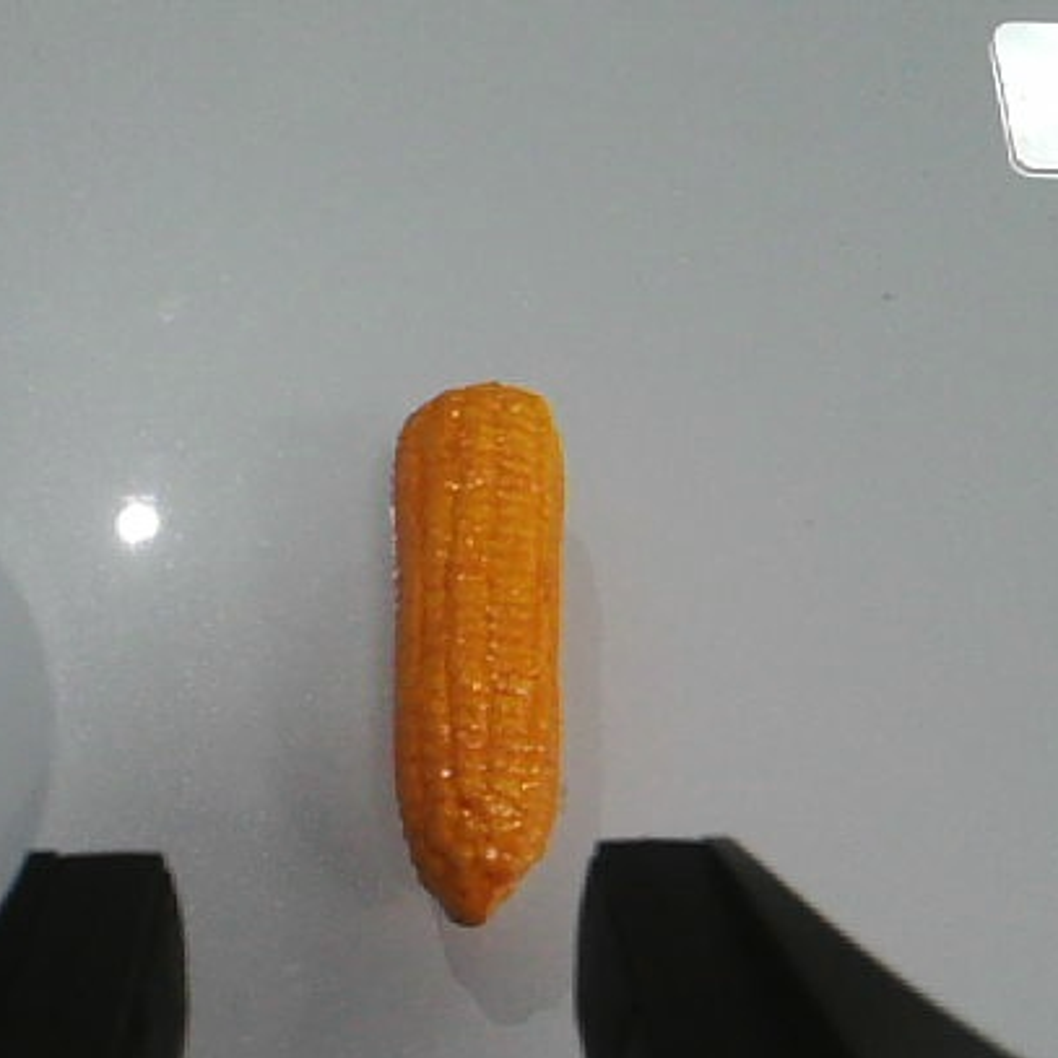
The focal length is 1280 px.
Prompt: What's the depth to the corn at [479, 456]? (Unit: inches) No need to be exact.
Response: Around 12 inches.

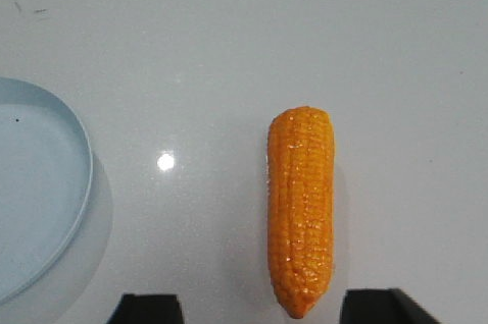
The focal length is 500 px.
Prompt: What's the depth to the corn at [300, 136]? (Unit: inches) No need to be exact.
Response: Around 12 inches.

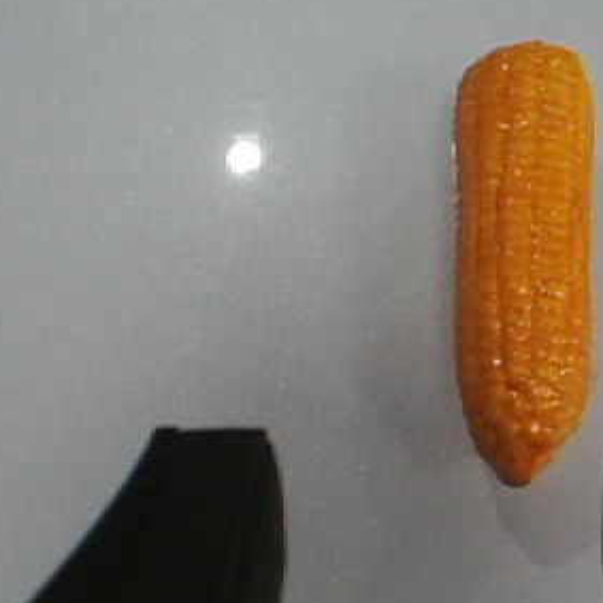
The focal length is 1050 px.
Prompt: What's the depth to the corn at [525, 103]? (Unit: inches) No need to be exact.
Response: Around 12 inches.

